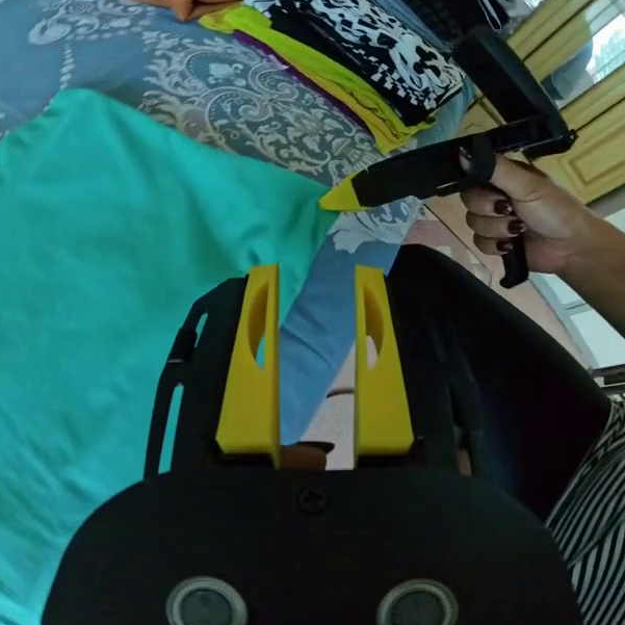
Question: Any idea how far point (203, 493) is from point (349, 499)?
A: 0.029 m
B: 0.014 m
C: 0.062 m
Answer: A

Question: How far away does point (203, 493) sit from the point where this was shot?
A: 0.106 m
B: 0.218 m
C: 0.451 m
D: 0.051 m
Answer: D

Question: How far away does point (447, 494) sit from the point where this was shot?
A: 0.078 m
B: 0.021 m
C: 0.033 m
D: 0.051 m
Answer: D

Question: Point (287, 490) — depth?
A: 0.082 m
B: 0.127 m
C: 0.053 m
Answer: C

